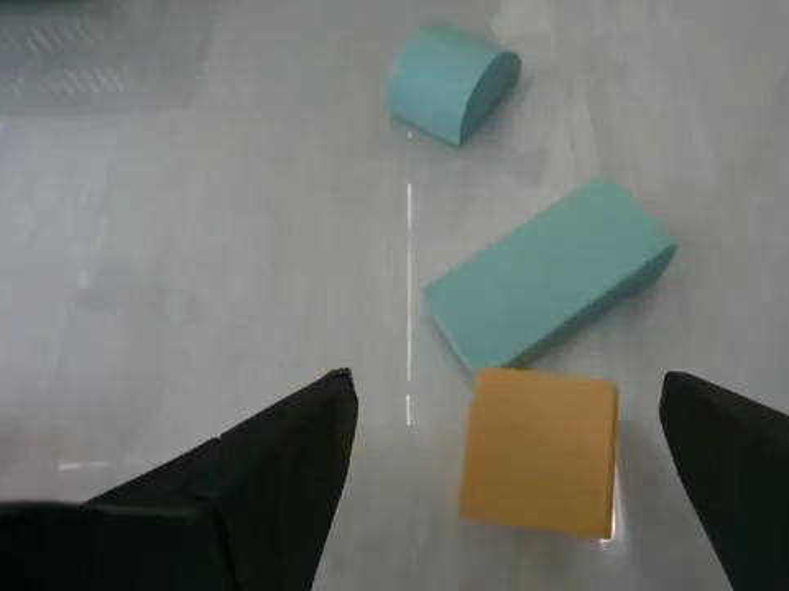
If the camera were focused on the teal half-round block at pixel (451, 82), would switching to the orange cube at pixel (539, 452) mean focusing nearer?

yes

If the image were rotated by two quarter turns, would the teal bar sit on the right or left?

left

